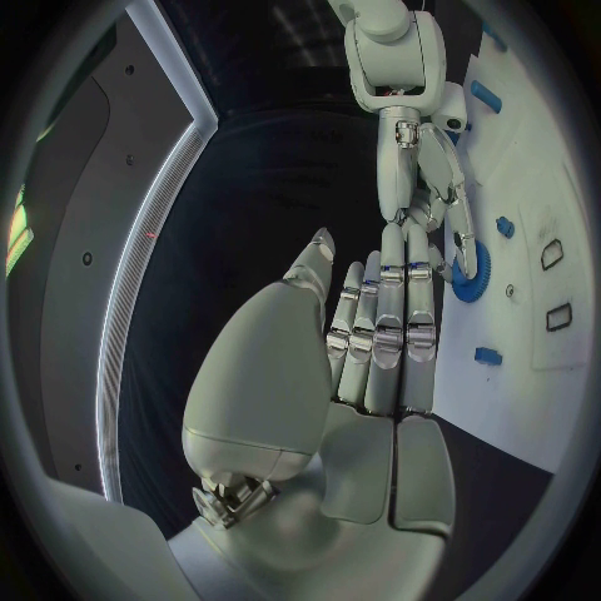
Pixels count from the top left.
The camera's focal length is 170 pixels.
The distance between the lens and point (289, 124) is 817 mm.
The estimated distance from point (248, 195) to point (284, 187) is 192 mm.
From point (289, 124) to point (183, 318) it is 1054 mm.
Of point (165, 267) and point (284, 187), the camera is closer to point (284, 187).
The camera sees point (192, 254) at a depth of 774 mm.
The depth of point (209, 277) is 703 mm.
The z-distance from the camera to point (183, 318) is 699 mm.
